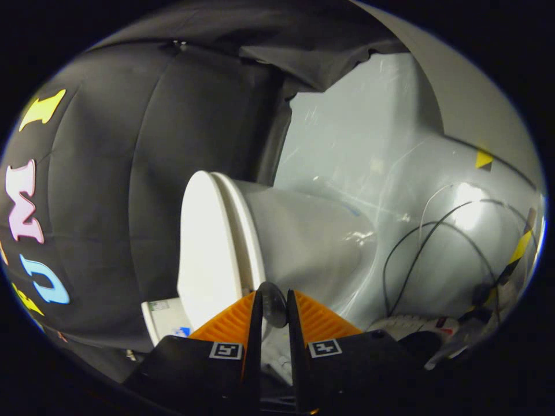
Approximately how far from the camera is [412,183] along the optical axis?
0.802 ft

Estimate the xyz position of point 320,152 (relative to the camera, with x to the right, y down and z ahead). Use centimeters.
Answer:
(10.1, -14.9, 42.2)

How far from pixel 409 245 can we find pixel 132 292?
1.02 metres

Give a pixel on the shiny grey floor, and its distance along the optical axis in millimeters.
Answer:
[361,144], 328 millimeters

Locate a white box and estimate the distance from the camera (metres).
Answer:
(165, 321), 0.386 metres

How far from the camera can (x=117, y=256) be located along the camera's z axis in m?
0.52

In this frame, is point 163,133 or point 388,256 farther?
point 163,133

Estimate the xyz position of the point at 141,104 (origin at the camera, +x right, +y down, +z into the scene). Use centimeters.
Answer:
(-43.2, -39.3, 39.9)

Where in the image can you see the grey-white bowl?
(314, 242)

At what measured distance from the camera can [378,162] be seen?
0.30m

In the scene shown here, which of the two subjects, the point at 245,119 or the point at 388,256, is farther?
the point at 245,119

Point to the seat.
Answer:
[250, 231]

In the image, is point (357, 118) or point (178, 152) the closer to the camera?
point (357, 118)

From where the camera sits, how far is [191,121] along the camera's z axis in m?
0.53

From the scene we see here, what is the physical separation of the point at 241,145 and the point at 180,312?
688mm

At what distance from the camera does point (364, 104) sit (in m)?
0.31

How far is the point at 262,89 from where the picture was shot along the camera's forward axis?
595 millimetres

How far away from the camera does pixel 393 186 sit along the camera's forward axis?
275 mm

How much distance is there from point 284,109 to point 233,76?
26.0 cm

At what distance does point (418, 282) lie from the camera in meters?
0.21

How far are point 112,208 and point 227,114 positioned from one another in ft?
1.83
